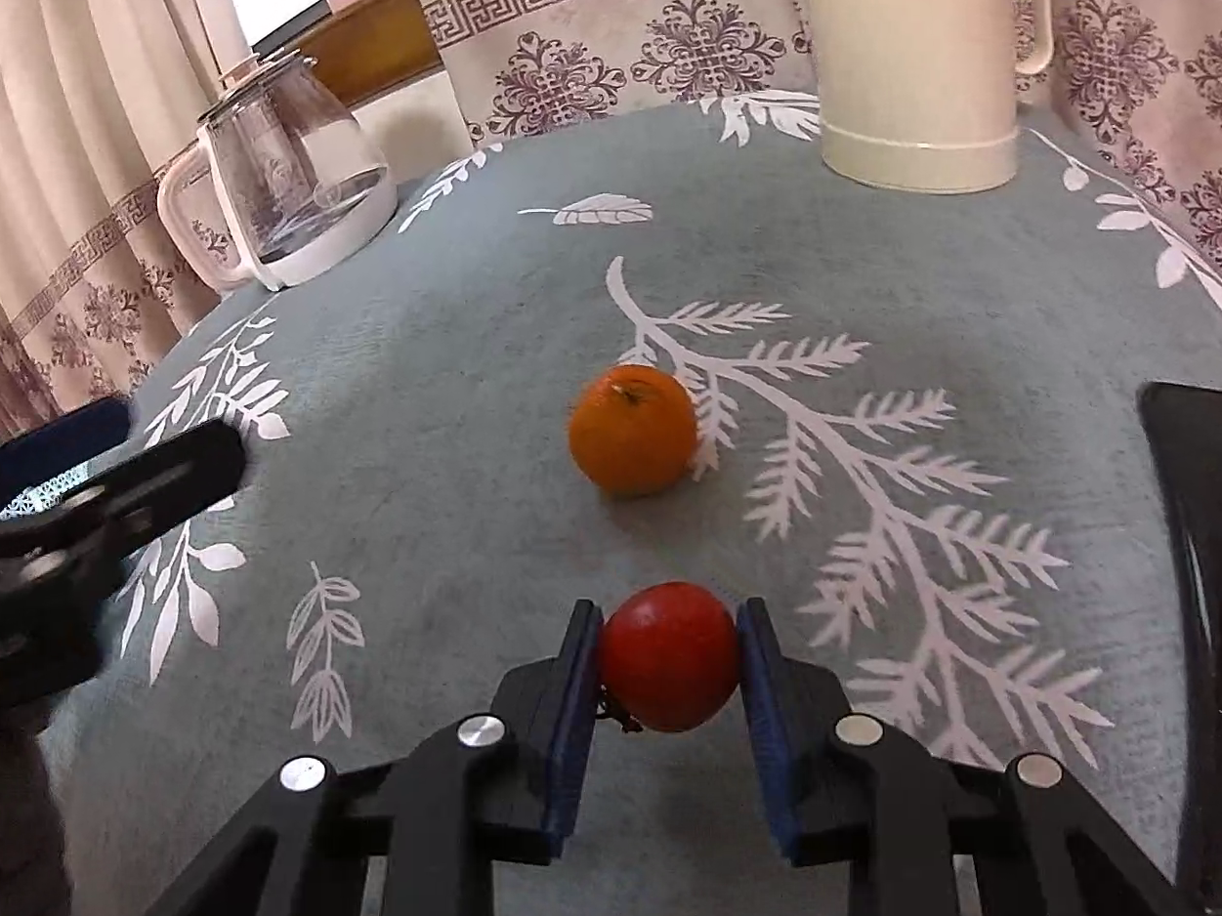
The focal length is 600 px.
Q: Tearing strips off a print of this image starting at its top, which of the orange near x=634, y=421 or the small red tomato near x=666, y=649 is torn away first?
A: The orange.
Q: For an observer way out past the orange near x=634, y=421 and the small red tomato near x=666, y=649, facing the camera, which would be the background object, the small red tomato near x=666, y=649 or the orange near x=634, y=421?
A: The small red tomato.
